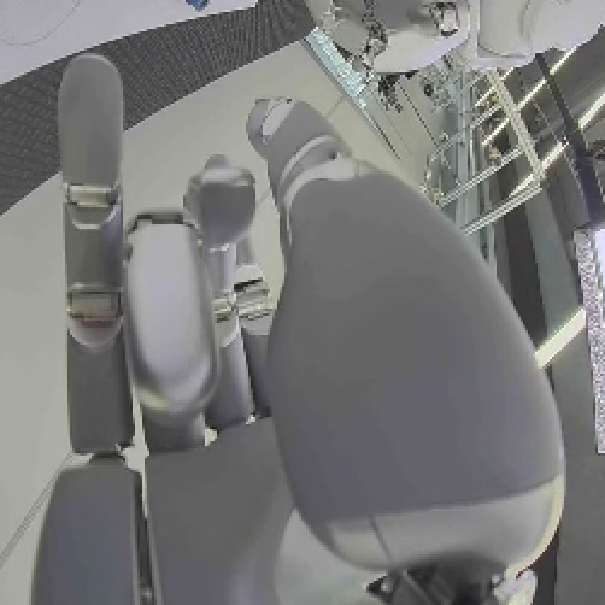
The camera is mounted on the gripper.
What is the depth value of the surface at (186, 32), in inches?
About 10.9 in.

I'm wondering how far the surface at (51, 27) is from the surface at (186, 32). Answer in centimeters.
Best guess: 17.4 cm.

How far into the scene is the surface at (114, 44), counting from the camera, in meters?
0.200 m, roughly.

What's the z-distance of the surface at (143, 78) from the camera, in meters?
I'd say 0.279 m.

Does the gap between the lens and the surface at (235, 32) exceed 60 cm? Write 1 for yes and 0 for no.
0

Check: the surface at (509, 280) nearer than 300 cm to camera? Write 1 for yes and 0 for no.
1

